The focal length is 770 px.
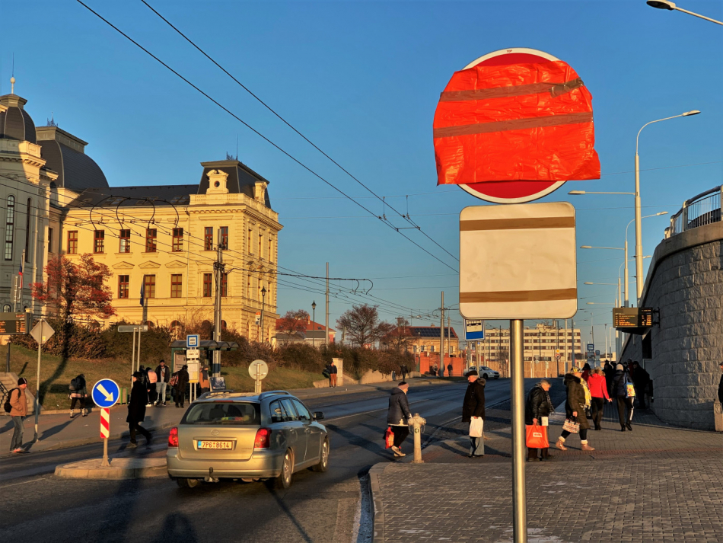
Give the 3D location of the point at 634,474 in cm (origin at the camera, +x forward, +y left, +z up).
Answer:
(1245, -439, -326)

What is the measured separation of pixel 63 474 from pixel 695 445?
13.1 metres

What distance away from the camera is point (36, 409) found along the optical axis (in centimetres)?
2073

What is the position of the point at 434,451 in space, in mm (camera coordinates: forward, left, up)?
(18141, -1724, -4216)

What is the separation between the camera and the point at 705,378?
20344mm

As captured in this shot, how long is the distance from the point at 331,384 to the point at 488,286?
56013 millimetres

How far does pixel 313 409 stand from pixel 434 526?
23.8 m

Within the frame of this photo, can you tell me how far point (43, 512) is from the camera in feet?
34.6

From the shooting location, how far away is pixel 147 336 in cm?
4738

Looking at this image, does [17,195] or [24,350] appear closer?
[24,350]

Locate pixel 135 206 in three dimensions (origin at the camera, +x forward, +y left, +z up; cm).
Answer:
(7306, 2133, 612)

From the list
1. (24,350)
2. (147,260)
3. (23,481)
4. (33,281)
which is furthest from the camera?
(147,260)

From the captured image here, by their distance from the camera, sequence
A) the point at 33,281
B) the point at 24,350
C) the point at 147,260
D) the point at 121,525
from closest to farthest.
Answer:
the point at 121,525, the point at 24,350, the point at 33,281, the point at 147,260

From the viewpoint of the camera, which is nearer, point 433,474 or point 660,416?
point 433,474

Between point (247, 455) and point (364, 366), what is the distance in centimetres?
5609

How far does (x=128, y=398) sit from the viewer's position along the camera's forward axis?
31.5m

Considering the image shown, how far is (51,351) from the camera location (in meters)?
37.8

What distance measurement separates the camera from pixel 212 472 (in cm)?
1227

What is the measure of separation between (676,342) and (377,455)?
32.2 ft

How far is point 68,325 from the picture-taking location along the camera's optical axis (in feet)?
131

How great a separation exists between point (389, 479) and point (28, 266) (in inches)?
1906

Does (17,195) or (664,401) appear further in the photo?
(17,195)

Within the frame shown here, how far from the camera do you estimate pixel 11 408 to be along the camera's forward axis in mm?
18469
